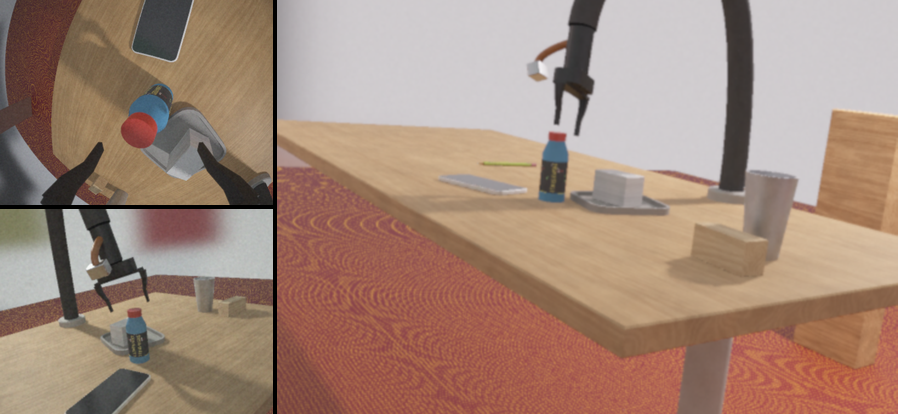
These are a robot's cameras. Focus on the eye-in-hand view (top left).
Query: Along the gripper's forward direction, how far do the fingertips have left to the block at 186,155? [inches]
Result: about 2.1 in
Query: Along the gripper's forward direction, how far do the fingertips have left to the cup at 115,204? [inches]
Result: about 3.7 in
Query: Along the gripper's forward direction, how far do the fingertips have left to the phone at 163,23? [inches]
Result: about 3.9 in
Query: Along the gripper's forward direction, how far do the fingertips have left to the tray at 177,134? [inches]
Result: about 4.2 in
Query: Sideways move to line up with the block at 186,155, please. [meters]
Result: 0.054 m to the right
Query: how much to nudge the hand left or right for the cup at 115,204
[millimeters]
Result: 111 mm to the left
